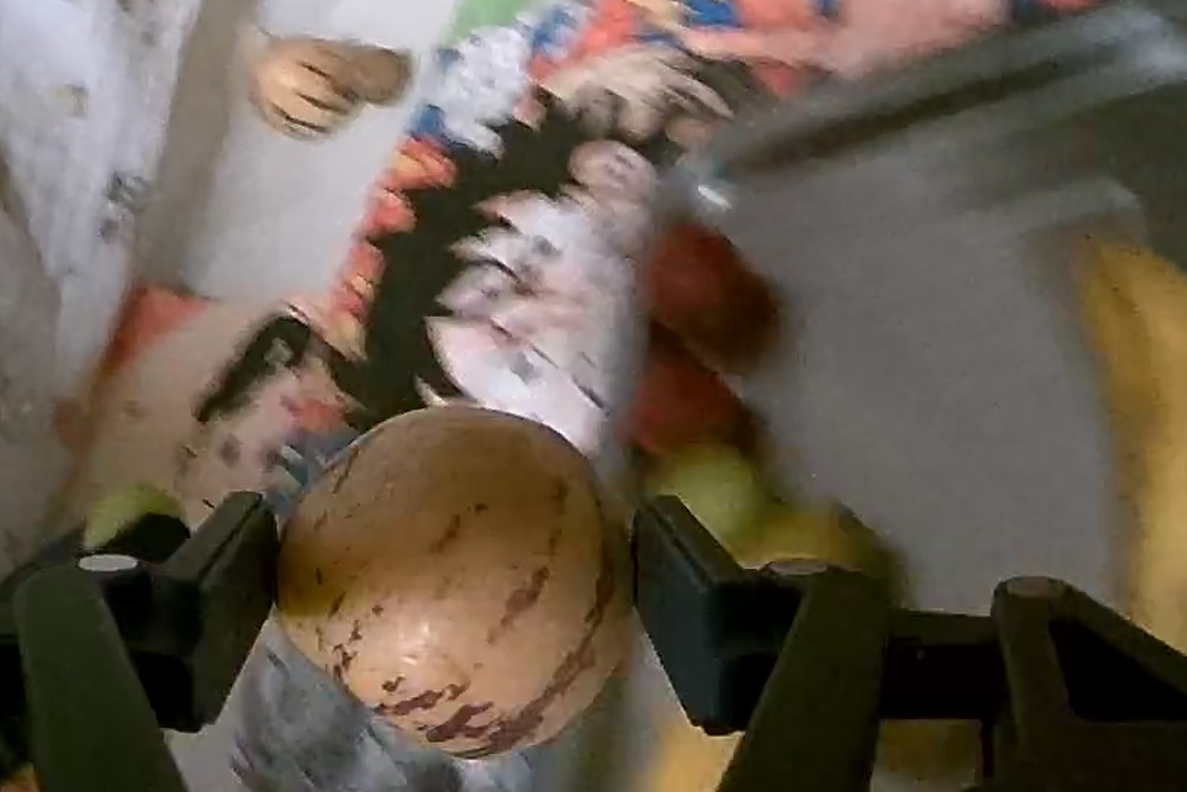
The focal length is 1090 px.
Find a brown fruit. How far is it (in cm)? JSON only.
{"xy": [454, 568], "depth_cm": 12.7}
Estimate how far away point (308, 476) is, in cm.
39.7
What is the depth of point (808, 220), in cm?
30.7
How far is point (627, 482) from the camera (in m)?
0.30
